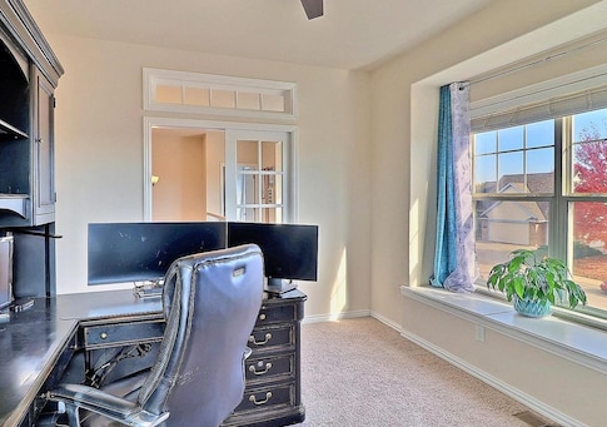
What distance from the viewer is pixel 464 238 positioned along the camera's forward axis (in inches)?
139

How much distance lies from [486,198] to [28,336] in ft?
11.3

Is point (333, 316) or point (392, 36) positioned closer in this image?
point (392, 36)

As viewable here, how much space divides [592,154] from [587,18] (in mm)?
870

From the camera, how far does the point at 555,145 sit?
9.62ft

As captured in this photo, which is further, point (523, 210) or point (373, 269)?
point (373, 269)

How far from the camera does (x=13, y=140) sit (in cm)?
194

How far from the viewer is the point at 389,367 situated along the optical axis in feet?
10.3

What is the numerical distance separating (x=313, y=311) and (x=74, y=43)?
3.44 meters

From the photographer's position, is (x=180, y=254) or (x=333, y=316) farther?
(x=333, y=316)

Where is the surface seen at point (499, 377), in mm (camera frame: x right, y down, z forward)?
(1397, 1173, 2811)

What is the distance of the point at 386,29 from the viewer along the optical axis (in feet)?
10.9

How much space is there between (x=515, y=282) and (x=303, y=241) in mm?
1532

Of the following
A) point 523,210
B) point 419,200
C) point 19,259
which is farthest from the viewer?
point 419,200

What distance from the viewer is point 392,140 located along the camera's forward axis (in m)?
4.14

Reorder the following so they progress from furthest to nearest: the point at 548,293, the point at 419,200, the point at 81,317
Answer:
the point at 419,200, the point at 548,293, the point at 81,317

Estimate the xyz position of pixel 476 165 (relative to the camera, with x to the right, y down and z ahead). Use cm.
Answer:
(157, -43, 365)

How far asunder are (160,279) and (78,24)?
2.25 metres

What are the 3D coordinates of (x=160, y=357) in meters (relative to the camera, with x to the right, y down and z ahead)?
(-0.48, 0.49, 1.28)

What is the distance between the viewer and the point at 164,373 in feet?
4.18

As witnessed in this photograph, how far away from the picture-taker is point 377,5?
2905mm

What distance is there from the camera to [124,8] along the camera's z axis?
2.86 meters
